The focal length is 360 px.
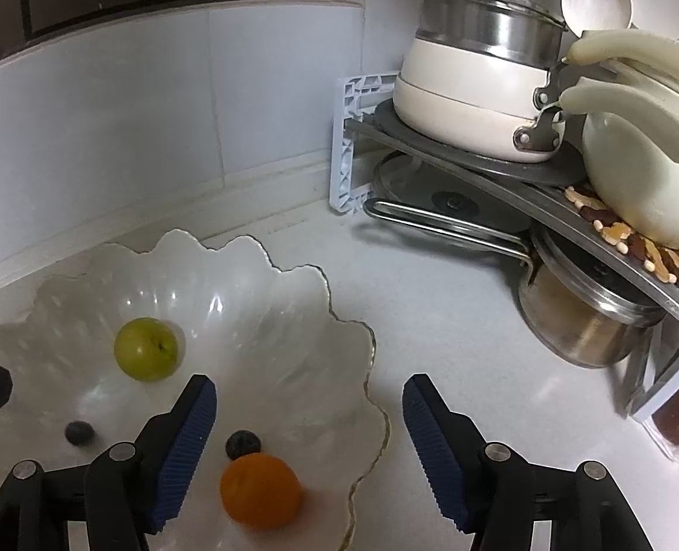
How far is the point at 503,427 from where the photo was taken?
0.782ft

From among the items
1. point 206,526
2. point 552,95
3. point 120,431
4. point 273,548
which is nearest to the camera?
point 273,548

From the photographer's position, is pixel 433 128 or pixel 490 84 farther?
pixel 433 128

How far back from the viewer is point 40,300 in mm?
214

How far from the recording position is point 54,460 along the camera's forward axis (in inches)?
6.64

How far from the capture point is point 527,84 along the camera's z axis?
0.758 ft

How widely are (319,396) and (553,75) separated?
1.026 ft

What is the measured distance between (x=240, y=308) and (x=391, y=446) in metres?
0.149

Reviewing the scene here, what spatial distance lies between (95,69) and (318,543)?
371 millimetres

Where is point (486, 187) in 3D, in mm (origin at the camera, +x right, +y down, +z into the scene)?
(115, -68, 258)

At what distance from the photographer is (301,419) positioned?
219 millimetres

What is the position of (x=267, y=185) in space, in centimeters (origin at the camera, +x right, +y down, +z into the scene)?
(-8.1, -10.4, 40.0)

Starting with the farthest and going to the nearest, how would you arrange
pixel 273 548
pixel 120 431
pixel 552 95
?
pixel 552 95
pixel 120 431
pixel 273 548

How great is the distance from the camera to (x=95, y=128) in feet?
0.827

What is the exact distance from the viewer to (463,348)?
0.295 meters

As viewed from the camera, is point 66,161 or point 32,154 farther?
point 66,161

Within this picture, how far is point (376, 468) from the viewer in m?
0.215

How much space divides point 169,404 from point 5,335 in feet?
0.475

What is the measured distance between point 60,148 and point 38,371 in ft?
0.642

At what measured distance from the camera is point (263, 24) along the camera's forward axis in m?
0.289

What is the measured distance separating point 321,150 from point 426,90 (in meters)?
0.184

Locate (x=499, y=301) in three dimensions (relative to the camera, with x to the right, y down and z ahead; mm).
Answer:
(161, 26, 340)

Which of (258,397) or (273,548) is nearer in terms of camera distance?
(273,548)
